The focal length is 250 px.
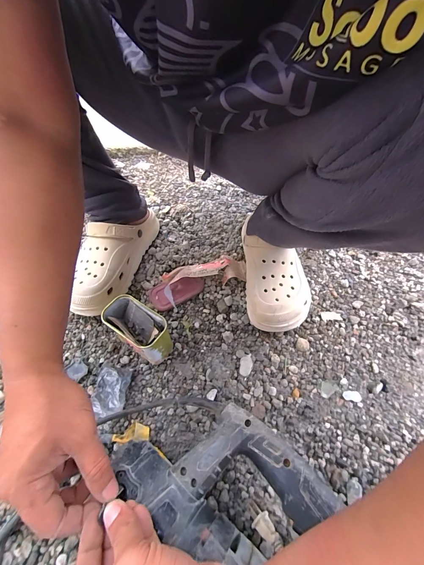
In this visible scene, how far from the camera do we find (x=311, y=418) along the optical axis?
0.361 metres

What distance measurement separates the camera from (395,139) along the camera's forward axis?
0.458 ft

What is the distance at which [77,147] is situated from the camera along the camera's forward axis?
27.1cm

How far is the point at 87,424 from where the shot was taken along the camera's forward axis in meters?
0.225

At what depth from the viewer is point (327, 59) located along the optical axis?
129 mm

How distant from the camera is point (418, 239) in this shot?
182 millimetres

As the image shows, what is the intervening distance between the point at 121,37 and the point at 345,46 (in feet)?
0.856

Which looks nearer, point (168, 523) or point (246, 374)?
point (168, 523)

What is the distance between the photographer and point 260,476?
1.070 ft

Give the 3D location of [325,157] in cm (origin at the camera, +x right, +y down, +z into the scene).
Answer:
(8.0, -8.8, 17.7)

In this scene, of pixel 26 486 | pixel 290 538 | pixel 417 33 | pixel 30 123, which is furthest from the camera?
pixel 290 538

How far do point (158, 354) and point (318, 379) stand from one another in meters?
0.251

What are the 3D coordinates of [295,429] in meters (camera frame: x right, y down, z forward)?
(0.118, 0.209, 0.357)

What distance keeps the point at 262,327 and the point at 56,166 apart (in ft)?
1.149

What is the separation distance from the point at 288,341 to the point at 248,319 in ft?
0.256

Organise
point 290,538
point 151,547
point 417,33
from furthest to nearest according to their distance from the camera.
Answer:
point 290,538 → point 151,547 → point 417,33

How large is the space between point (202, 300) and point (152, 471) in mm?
274

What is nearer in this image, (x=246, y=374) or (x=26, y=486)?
(x=26, y=486)

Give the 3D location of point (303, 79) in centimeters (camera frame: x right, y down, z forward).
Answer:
(5.2, -11.5, 14.3)

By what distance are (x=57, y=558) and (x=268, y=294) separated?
0.416m

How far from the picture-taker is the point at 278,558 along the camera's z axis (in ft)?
0.493

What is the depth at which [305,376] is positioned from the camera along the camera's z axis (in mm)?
394

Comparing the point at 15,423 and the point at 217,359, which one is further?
the point at 217,359
